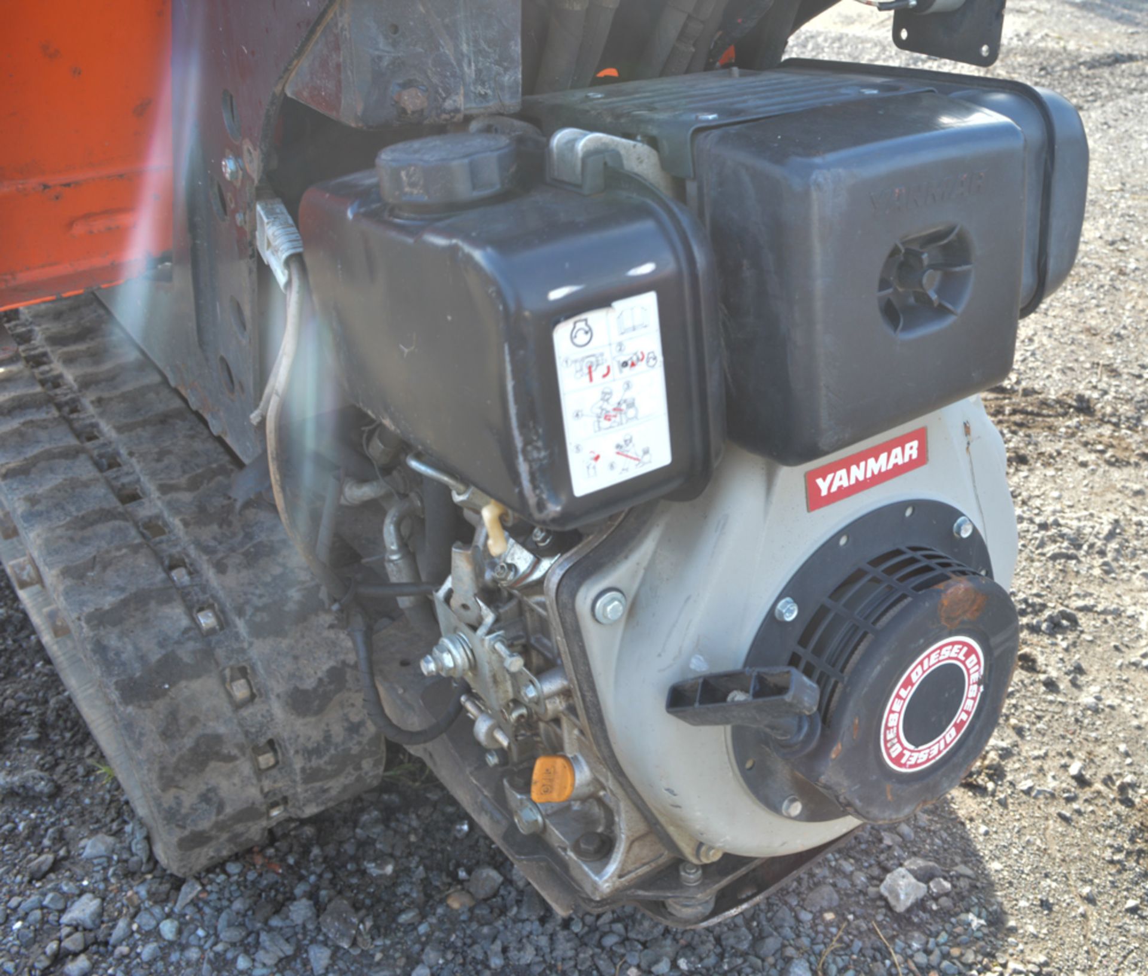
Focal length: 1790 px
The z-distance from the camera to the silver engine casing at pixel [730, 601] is 91 centimeters.
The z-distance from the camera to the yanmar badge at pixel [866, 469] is 94 centimeters.
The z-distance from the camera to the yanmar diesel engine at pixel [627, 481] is 83 centimeters.
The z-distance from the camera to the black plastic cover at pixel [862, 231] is 82 centimeters.
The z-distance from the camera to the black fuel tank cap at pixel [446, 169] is 82 centimeters.
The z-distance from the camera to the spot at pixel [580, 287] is 79 centimeters.
